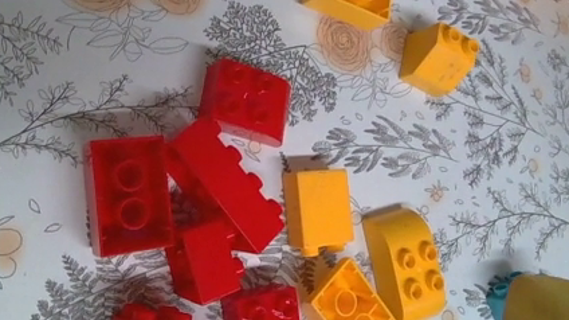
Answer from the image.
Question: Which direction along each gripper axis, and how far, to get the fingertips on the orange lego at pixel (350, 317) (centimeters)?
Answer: The hand-frame displacement from the fingertips to the orange lego at pixel (350, 317) is 5.6 cm to the right, 13.5 cm down and 12.0 cm forward.

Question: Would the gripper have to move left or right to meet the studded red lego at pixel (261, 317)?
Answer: Pretty sure it's right.

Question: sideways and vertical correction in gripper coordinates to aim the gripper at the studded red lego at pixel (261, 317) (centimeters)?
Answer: The sideways and vertical offset from the gripper's axis to the studded red lego at pixel (261, 317) is 1.0 cm to the right and 11.6 cm down.

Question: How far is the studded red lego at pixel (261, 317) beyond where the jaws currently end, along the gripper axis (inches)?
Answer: Roughly 4.1 in.

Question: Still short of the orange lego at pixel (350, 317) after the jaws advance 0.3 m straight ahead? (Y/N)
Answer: N.

